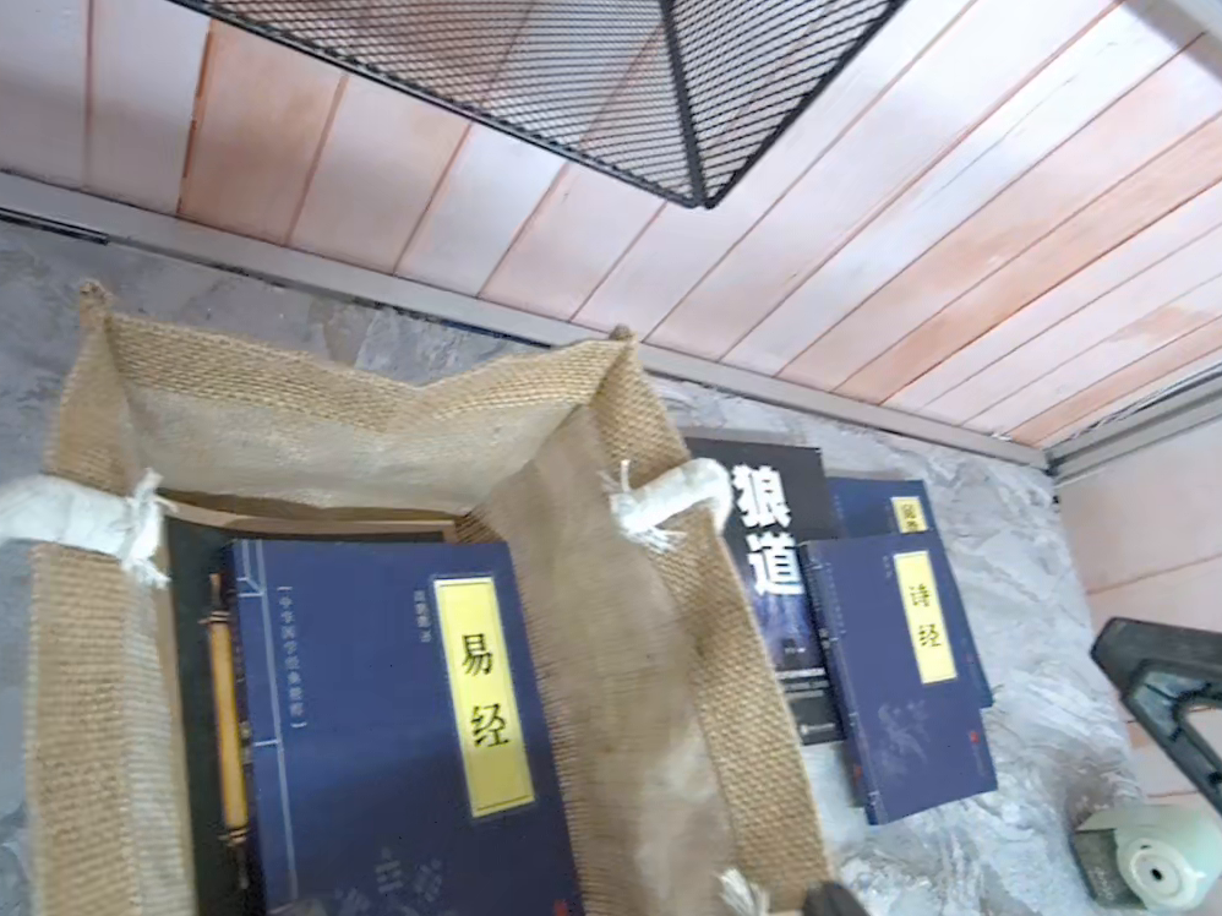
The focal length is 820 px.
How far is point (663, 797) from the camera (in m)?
0.279
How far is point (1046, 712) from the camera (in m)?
0.707
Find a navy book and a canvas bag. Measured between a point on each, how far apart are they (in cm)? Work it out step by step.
Navy book: pixel (405, 762), depth ≈ 31.1 cm
Canvas bag: pixel (511, 446), depth ≈ 30.8 cm
Difference in the image plane ≈ 11.8 cm
Depth difference = 31.1 − 30.8 = 0.3 cm
Total distance = √(difference in the image plane² + depth difference²) = √(11.8² + 0.3²) = 11.8 cm
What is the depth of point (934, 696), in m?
0.609
